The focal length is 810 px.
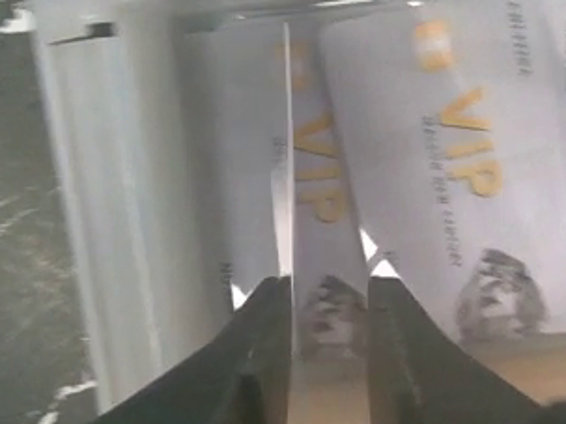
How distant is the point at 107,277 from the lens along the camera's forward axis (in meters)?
0.174

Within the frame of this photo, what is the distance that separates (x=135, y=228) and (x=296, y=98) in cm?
5.5

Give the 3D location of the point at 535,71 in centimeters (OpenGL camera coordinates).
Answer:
(6.2, 3.4, -19.4)

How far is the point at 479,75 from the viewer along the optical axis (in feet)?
0.634

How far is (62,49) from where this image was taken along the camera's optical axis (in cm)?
16.5

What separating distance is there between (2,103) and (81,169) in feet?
0.150

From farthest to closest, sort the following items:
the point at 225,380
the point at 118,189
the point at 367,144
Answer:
1. the point at 367,144
2. the point at 118,189
3. the point at 225,380

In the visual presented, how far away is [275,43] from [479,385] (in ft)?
0.404

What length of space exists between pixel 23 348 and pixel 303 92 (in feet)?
0.324

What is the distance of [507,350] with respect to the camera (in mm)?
209

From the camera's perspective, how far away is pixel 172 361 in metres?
0.172

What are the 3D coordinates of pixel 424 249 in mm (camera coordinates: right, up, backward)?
(36, -9, -202)

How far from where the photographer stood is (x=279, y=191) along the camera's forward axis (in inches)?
7.94

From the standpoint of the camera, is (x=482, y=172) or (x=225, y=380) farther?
(x=482, y=172)

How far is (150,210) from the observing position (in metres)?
0.166

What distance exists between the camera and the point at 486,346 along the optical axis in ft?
0.684

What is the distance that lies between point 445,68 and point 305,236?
5.4 cm

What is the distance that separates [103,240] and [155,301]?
0.017 m

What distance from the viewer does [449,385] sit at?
89 mm

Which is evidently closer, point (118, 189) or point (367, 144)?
point (118, 189)

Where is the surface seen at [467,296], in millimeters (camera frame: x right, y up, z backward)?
(47, -21, -204)

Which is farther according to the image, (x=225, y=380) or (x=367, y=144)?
(x=367, y=144)

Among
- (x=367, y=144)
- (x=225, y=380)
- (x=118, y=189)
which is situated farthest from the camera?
(x=367, y=144)
